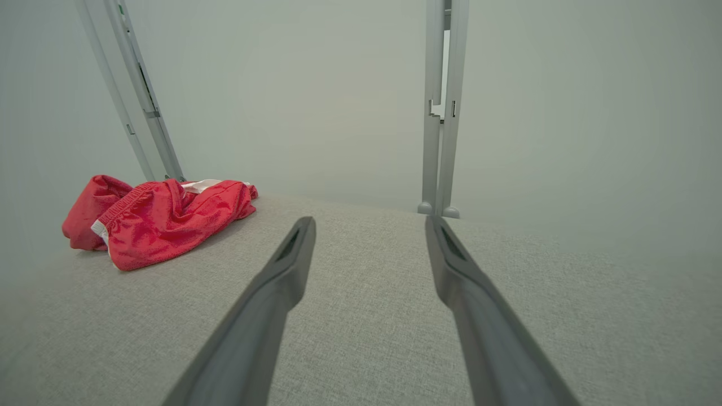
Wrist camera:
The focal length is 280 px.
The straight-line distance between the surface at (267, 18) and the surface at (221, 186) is 524 mm.
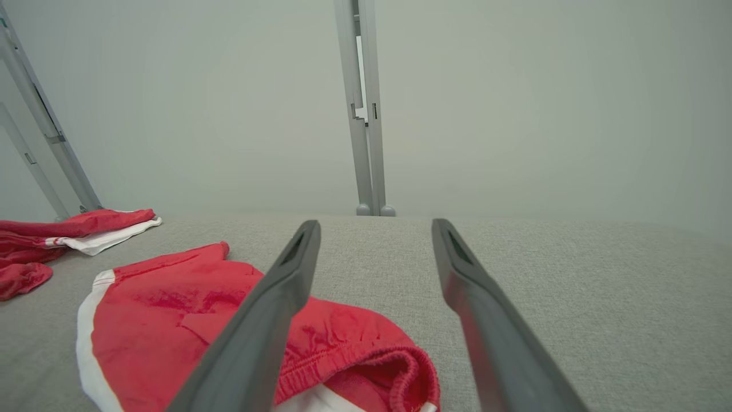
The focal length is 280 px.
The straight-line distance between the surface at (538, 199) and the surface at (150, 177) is 1119 mm.
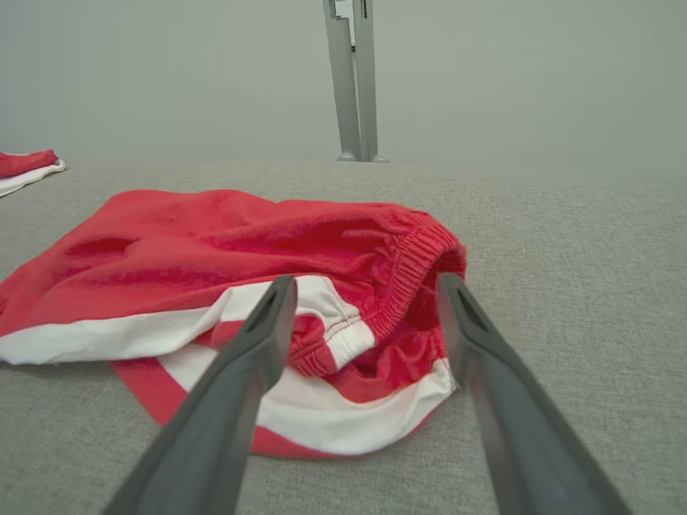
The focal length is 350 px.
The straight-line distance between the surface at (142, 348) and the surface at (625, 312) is 265 mm.
